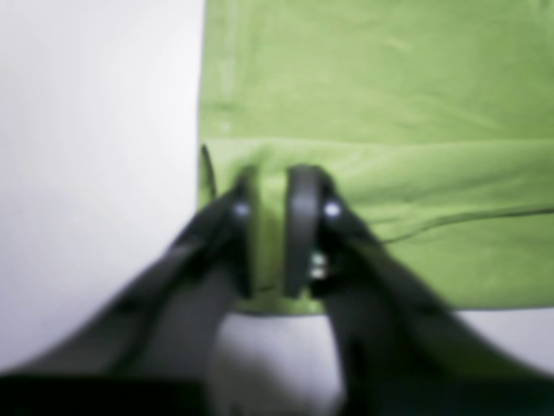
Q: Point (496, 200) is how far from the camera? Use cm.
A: roughly 18.5 cm
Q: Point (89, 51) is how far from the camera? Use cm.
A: roughly 18.2 cm
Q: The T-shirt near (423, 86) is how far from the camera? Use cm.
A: roughly 19.1 cm
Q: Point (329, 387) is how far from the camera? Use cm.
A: roughly 19.3 cm
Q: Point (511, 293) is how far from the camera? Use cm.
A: roughly 18.9 cm
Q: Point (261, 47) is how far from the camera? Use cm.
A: roughly 18.6 cm
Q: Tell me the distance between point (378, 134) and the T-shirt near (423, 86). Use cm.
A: roughly 4.0 cm
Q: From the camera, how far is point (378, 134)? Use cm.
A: roughly 19.0 cm
